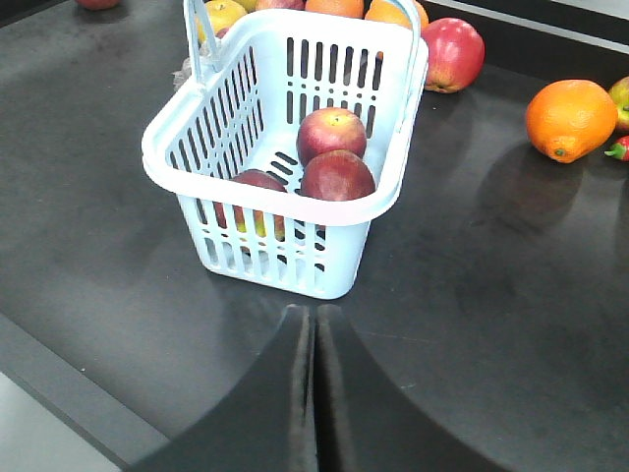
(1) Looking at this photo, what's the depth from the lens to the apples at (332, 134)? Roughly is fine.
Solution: 517 mm
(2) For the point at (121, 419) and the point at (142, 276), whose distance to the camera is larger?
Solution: the point at (142, 276)
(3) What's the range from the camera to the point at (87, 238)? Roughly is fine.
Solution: 492 mm
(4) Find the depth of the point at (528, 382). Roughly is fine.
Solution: 409 mm
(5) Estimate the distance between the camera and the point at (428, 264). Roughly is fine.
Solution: 488 mm
